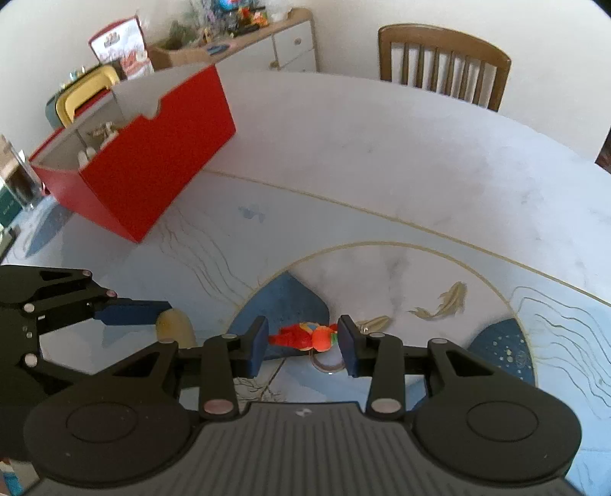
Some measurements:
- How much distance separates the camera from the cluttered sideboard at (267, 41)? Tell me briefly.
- 27.4 inches or so.
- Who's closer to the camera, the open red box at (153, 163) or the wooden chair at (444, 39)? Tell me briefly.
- The nearer one is the open red box.
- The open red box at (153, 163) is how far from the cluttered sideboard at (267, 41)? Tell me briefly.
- The distance is about 28.1 inches.
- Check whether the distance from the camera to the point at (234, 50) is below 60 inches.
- yes
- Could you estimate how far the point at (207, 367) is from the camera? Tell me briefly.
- The camera is 2.9 inches from the point at (207, 367).
